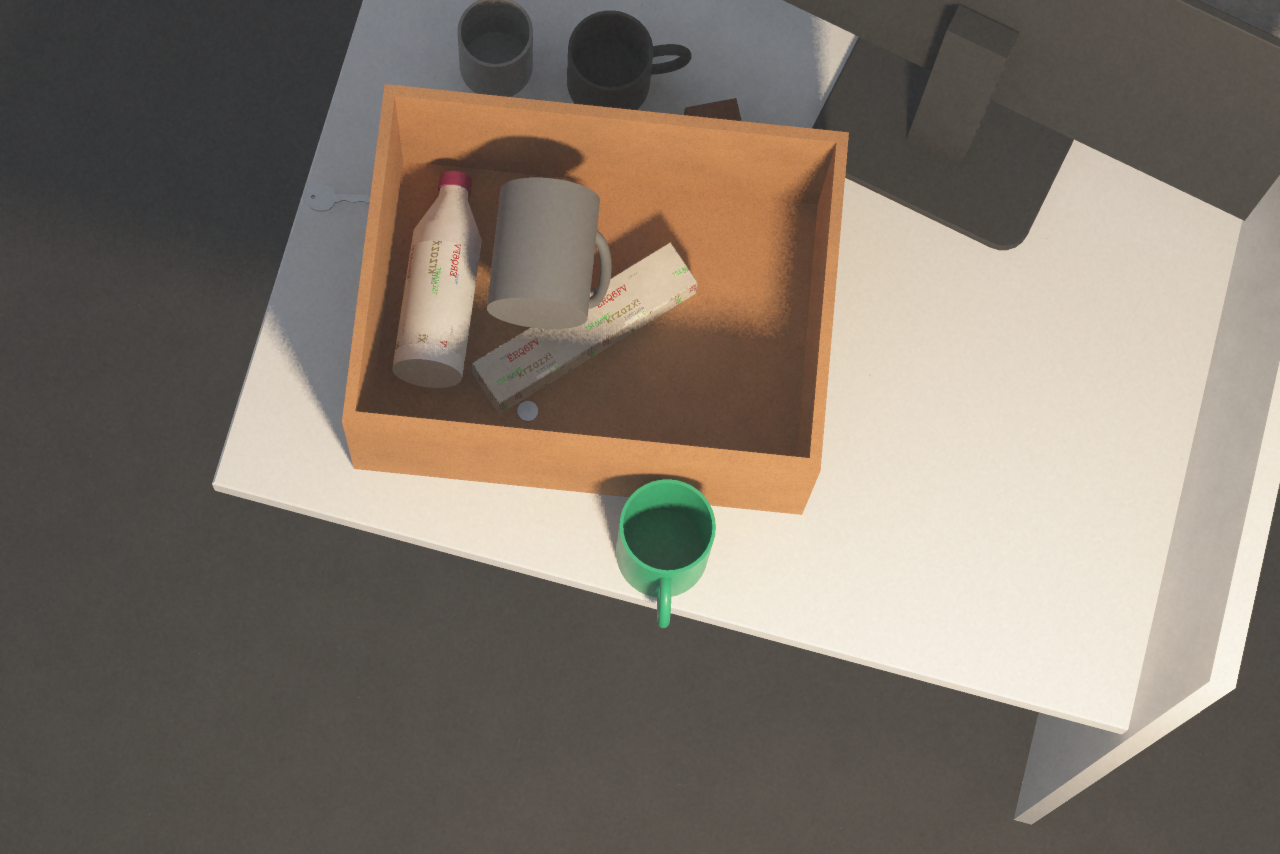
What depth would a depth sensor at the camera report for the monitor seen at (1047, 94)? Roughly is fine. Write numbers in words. Eight feet
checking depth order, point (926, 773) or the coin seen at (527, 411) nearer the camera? The coin seen at (527, 411)
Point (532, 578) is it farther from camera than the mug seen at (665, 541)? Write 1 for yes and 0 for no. 1
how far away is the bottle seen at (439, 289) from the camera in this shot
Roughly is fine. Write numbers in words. Eight feet
